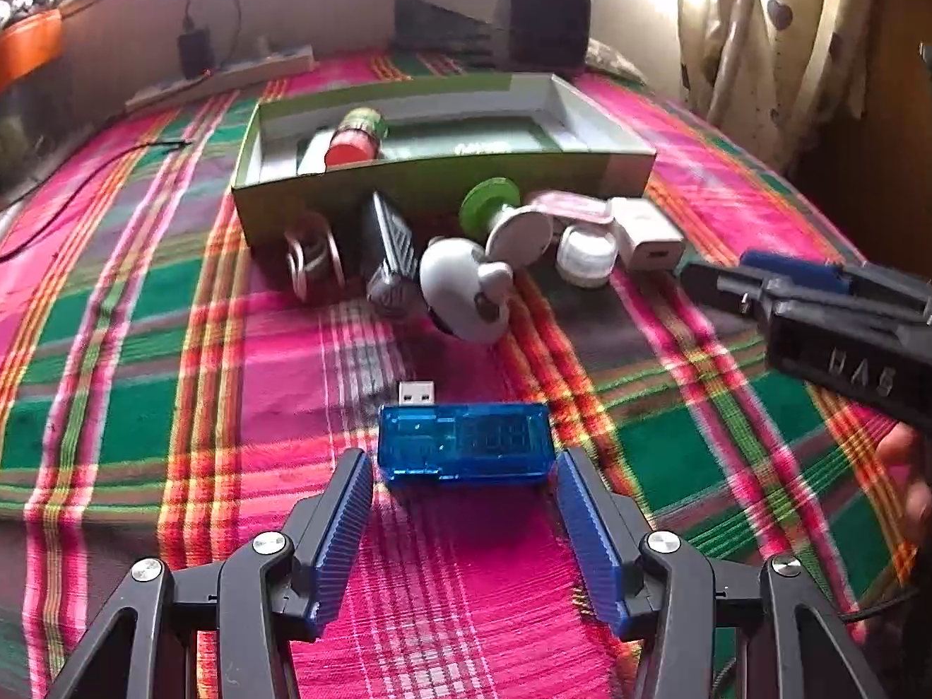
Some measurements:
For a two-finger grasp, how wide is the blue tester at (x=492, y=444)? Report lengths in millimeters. 24 mm
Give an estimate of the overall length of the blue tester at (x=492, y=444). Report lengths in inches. 2.1 in
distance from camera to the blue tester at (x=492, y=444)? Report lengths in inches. 5.0 in
